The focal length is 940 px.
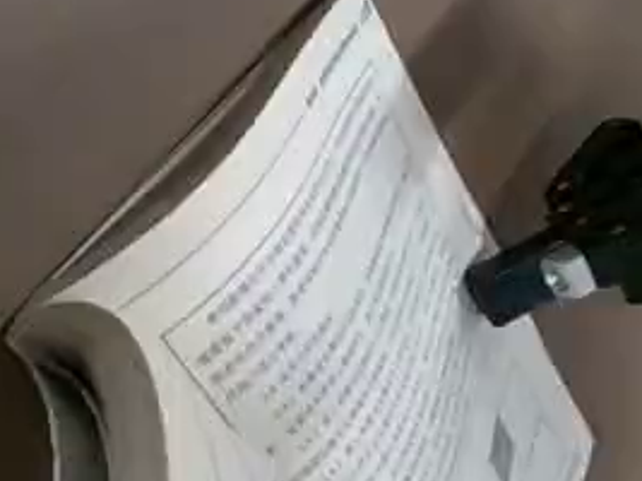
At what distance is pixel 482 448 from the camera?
334mm

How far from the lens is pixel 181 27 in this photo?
0.860 feet

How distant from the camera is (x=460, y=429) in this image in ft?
1.053

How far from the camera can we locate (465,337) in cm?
34.1

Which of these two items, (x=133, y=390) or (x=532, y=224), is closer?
(x=133, y=390)

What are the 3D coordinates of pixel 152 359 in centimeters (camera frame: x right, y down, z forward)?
(-3.3, 2.4, 18.5)

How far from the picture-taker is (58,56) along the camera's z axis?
0.758 feet

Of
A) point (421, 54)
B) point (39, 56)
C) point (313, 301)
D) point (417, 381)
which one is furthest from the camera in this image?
point (421, 54)

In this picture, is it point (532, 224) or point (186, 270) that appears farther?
point (532, 224)

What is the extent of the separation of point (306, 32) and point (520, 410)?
0.583 ft

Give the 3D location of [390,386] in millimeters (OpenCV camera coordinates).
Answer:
(22, 45, 287)

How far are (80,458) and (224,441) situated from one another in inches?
1.09

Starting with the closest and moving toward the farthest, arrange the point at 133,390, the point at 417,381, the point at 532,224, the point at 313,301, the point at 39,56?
the point at 133,390 → the point at 39,56 → the point at 313,301 → the point at 417,381 → the point at 532,224

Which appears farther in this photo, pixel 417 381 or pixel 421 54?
pixel 421 54

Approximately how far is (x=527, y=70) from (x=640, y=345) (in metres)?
0.171

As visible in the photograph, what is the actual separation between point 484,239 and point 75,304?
0.680 feet

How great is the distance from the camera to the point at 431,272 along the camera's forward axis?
0.328m

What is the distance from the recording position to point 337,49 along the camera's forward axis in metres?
0.296

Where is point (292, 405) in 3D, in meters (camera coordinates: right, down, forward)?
(-0.007, 0.045, 0.251)

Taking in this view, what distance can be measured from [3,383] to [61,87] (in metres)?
0.072

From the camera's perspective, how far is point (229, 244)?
23.7 centimetres

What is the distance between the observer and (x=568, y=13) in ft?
1.492

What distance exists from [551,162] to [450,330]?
0.441 ft
